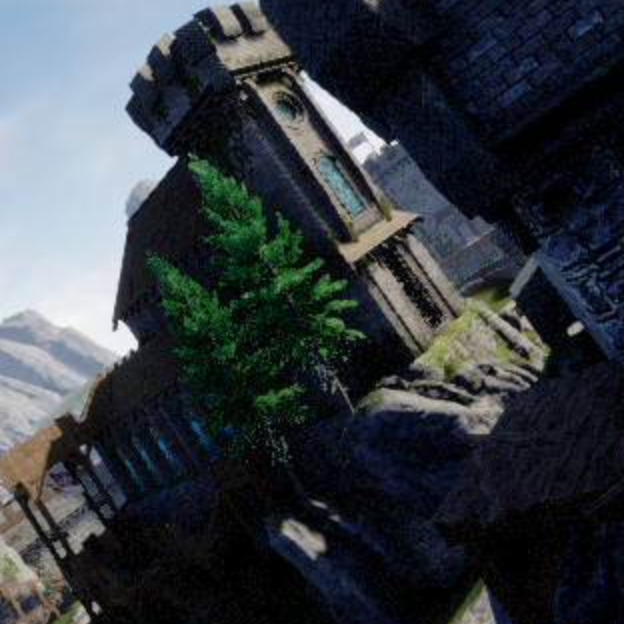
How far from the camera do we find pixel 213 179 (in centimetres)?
2683

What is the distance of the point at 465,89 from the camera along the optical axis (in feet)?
21.9

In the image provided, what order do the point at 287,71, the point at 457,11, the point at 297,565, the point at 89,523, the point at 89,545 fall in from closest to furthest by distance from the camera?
the point at 457,11 → the point at 297,565 → the point at 287,71 → the point at 89,545 → the point at 89,523

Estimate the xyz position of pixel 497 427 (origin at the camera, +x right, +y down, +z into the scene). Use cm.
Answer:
(258, 153, 938)

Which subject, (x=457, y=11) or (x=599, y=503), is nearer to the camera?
(x=599, y=503)

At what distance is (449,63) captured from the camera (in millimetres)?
6640

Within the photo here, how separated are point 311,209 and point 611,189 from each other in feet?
82.0

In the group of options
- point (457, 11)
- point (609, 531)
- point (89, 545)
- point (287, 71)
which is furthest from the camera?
point (89, 545)

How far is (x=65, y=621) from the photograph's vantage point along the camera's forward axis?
222ft

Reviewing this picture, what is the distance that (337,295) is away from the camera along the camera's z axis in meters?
32.8

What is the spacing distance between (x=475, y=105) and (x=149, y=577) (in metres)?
40.3

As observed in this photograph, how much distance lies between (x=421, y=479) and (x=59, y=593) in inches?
2227

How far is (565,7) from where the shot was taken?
20.7 ft

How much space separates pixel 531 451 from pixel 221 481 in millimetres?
29045

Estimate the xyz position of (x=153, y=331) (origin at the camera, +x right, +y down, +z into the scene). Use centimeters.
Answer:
(-1112, 101, 4451)

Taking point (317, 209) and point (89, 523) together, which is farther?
point (89, 523)

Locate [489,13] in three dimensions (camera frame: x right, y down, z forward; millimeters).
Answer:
(1853, -3171, 6458)

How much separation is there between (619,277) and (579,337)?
4859mm

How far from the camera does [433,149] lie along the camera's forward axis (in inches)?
278

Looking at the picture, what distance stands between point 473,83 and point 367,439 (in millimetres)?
22210

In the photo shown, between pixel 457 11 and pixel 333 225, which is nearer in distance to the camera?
pixel 457 11

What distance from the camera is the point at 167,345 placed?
40.3 meters

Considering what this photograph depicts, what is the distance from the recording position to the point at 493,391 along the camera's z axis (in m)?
30.3
